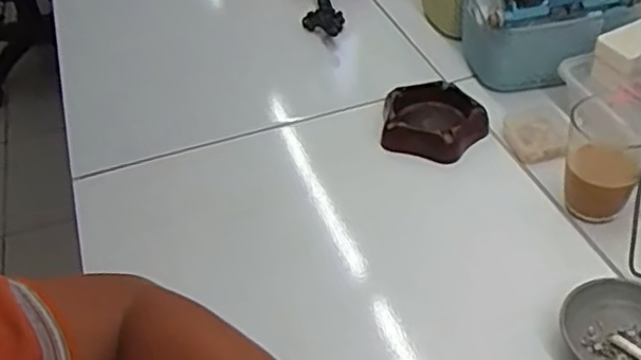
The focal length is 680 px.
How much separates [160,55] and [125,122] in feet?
0.835

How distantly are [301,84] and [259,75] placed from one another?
89 millimetres

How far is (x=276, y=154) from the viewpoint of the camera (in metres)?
0.708

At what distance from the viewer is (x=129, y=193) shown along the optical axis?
2.294 ft

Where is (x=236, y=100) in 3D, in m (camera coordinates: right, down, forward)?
(-0.175, -0.166, 1.413)

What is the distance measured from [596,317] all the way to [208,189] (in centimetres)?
40.0

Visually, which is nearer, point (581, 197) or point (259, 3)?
point (581, 197)

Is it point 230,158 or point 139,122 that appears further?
point 139,122

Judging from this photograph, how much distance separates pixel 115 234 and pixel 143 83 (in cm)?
78.4

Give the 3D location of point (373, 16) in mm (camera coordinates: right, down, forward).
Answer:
(80, -244, 1012)

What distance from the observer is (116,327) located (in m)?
0.425

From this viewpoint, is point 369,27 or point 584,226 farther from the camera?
point 369,27

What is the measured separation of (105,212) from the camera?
0.706 metres

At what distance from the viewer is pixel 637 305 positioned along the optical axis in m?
0.494

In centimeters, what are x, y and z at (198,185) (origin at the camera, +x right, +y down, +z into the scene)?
(-12.8, 0.6, 71.4)

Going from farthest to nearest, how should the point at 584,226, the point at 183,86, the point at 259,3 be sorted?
the point at 183,86, the point at 259,3, the point at 584,226

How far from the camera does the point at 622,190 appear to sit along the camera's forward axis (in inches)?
22.44

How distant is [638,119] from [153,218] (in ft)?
1.585

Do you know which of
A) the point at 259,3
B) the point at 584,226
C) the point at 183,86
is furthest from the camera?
the point at 183,86

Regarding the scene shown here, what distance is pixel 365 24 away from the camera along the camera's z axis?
103.2cm

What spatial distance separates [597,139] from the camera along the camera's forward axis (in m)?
0.564

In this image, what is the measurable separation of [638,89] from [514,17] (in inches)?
5.16

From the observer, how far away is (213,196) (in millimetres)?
724
